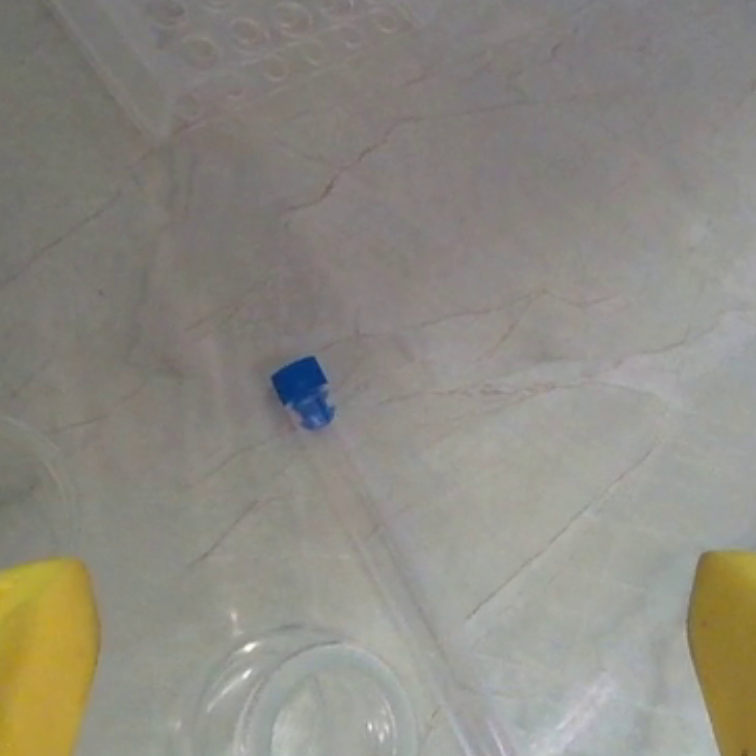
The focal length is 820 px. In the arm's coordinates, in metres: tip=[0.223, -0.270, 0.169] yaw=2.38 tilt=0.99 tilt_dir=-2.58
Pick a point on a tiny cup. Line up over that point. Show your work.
Tiny cup: pixel (298, 713)
Going straight down, the gripper lands at: (194, 671)
Error right in the picture ≈ 0.029 m
Error up in the picture ≈ -0.010 m
Picture right, in the arm's axes = (cos(yaw), sin(yaw)) = (cos(2.38), sin(2.38)) = (-0.724, 0.690)
Picture up, in the arm's axes = (-sin(yaw), cos(yaw)) = (-0.690, -0.724)
Move = error right * picture right + error up * picture up = 0.029 * (-0.724, 0.690) + (-0.010) * (-0.690, -0.724) = (-0.014, 0.027) m
New position = tip + move = (0.223, -0.270) + (-0.014, 0.027) = (0.209, -0.243) m
Distance to move = sqrt((-0.014)^2 + 0.027^2) = 0.030 m
Lined up already (within 0.02 m)? 0.030 >= 0.02, so no
